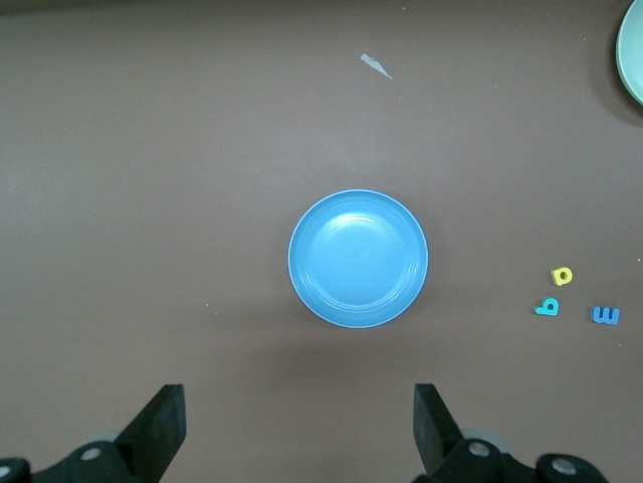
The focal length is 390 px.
(1) Is the blue plate near (358, 252) positioned to the left or right of the gripper in this frame?
Solution: right
(2) How far away along the pointing direction is the blue plate near (358, 252) from the gripper fingertips? (Unit: inches) Number only.
Solution: 16.1
(3) In the gripper's frame of reference, is the blue plate near (358, 252) up or down from the jaws' axis, and how much? (Unit: inches) Number only. Count down as positive.
Solution: -0.7
